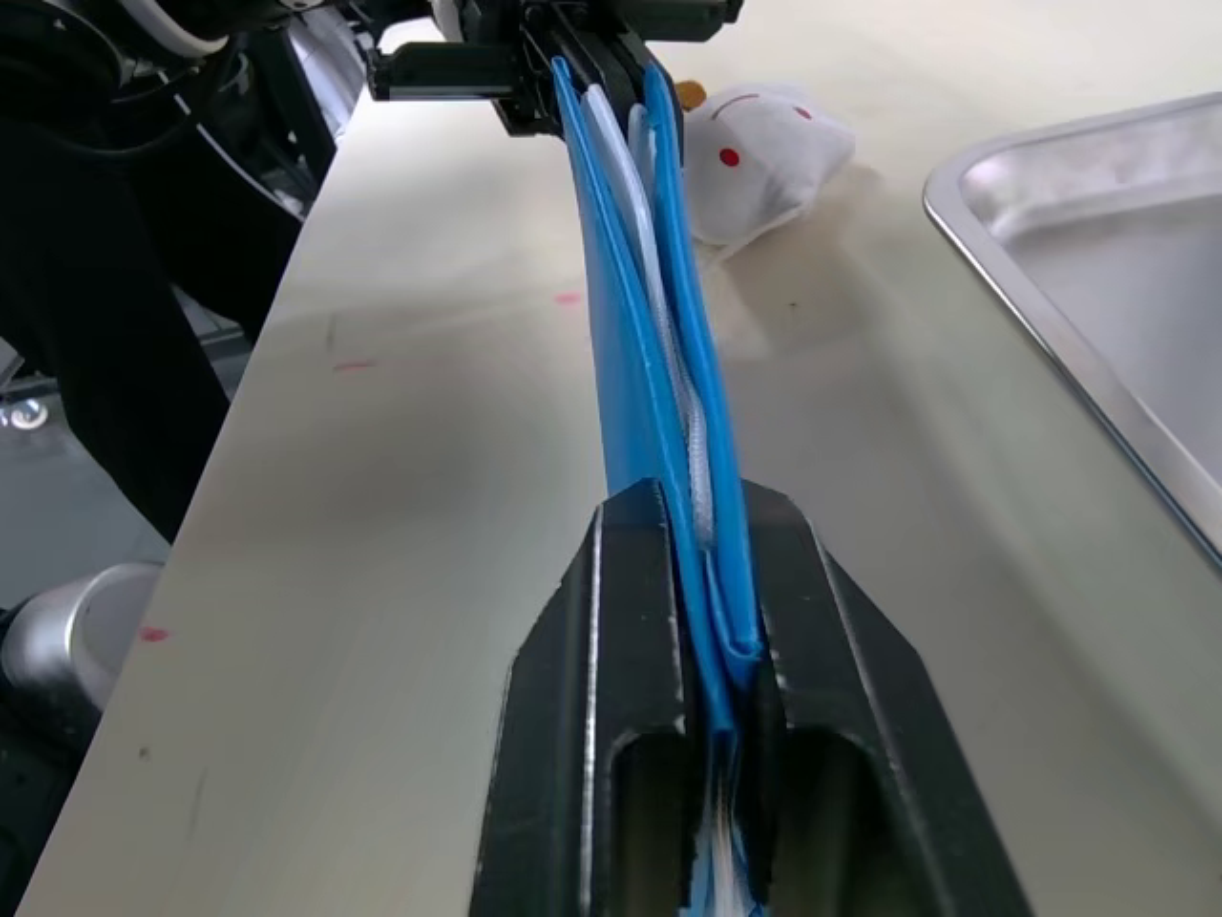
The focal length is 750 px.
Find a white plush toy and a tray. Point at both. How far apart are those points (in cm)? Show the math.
White plush toy: at (760, 151), depth: about 24.9 cm
Tray: at (1089, 220), depth: about 25.4 cm
Offset in the image plane: about 11.6 cm
Depth offset = 25.4 - 24.9 = 0.5 cm
Distance = sqrt(offset in the image plane^2 + depth offset^2) = sqrt(11.6^2 + 0.5^2) = 11.6 cm
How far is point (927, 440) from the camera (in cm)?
19.5
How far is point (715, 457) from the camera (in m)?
0.078
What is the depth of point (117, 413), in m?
0.808
